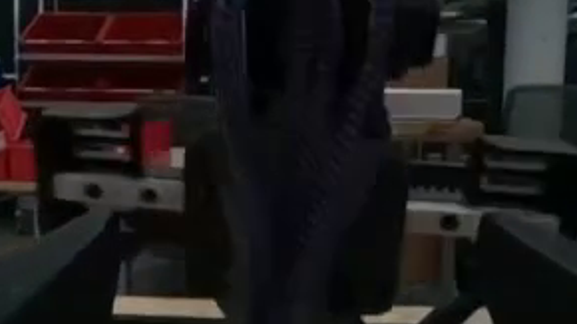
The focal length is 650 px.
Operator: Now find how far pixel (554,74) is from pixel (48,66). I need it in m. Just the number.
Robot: 3.8
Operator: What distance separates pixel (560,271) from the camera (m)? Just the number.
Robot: 0.1
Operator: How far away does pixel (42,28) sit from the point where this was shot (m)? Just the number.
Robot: 4.7
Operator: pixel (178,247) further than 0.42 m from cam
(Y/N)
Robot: N
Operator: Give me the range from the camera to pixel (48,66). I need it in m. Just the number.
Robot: 4.5
